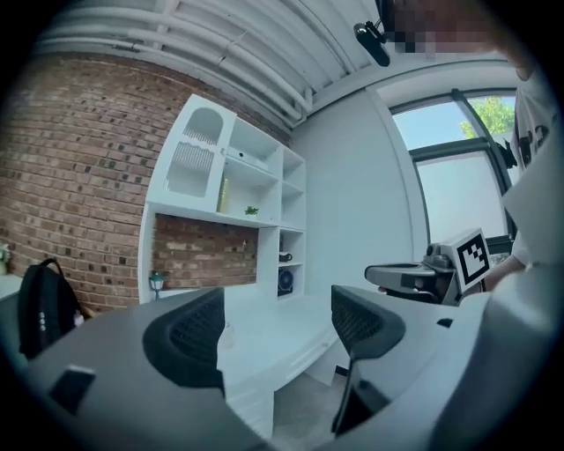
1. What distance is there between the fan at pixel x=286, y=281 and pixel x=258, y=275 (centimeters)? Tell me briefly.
About 21.9 cm.
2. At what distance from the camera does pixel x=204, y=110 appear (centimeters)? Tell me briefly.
Maybe 56.8 cm.
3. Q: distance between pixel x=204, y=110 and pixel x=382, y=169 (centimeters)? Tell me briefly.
Around 120.2 cm, point to point.
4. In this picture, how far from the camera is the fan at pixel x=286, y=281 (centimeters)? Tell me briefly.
It's about 96.1 cm away.
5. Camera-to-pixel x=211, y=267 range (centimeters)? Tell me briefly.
85.7 cm from the camera.
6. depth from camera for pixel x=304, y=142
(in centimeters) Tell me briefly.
134.2 cm from the camera.
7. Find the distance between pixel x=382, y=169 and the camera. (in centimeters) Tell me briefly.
It's about 77.5 cm away.
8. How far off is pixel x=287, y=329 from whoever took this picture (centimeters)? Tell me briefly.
54.5 cm, roughly.
